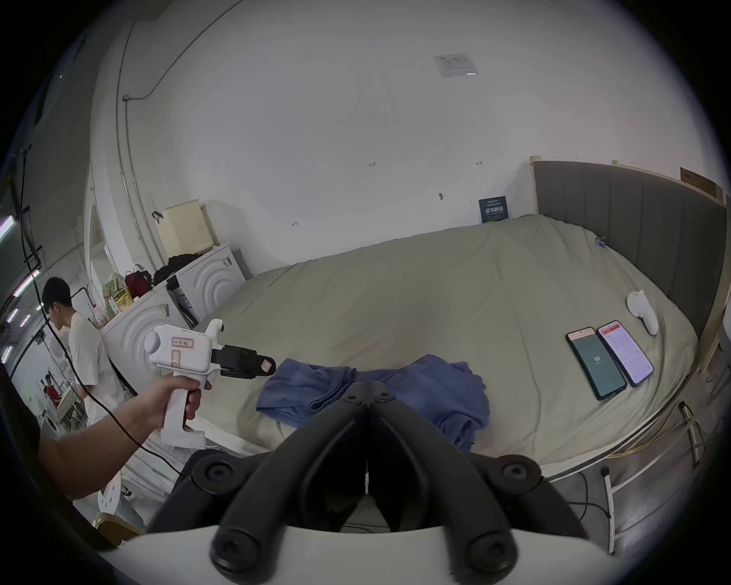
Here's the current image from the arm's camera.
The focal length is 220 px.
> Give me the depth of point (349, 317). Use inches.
Roughly 24.7 in.
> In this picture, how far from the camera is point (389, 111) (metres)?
Looks like 0.936 m.
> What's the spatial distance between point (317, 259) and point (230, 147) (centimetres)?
Straight line: 115.5 cm.
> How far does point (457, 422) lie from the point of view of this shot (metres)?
It's 0.233 m away.
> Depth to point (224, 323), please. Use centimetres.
Its depth is about 89.4 cm.
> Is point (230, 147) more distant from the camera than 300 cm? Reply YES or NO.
NO
